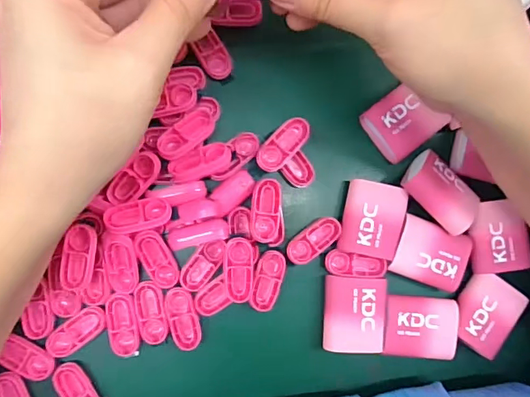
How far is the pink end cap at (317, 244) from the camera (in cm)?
26.1
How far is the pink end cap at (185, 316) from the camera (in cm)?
25.2
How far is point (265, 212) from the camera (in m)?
0.246
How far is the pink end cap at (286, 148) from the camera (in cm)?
25.3
